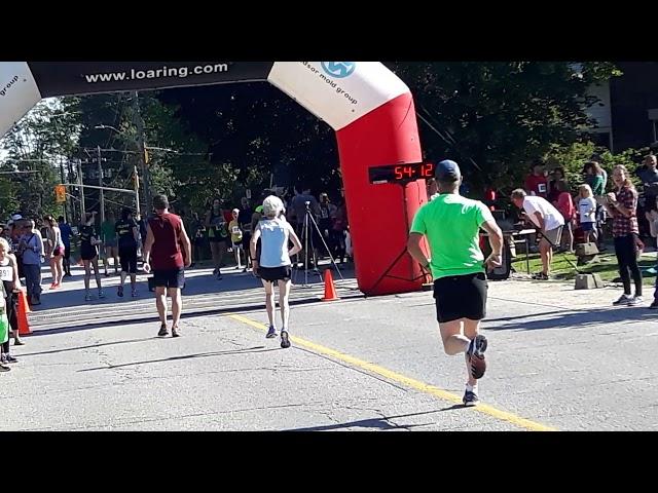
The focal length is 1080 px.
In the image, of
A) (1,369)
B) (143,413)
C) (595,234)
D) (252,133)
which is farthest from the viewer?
(252,133)

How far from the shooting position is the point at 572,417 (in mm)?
7969

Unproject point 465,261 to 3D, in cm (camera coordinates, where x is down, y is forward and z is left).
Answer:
(12, 841, -106)

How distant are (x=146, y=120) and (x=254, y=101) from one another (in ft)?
114

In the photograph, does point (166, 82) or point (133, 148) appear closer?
point (166, 82)

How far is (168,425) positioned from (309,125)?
1939cm

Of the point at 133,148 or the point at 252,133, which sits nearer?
the point at 252,133

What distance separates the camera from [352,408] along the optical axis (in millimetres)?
8844

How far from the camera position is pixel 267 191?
2336cm

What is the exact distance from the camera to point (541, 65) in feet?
81.1

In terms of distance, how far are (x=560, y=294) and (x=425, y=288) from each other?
115 inches

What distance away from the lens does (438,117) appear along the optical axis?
85.3 feet

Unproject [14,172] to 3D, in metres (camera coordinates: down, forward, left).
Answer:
(-5.52, 79.75, 23.27)

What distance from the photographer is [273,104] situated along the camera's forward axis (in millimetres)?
26922

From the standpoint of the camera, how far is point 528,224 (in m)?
22.6

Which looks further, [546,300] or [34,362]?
[546,300]

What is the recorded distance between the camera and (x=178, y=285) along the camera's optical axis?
14.5m

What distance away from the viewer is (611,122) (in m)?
38.2

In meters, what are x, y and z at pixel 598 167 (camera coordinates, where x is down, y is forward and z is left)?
(-1.67, 22.80, -5.71)

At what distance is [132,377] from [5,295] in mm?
2905

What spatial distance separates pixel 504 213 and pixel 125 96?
189 feet

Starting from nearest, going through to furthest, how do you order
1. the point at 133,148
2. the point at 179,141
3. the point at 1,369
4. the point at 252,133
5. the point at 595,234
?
the point at 1,369, the point at 595,234, the point at 252,133, the point at 179,141, the point at 133,148

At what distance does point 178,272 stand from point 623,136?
26883 millimetres
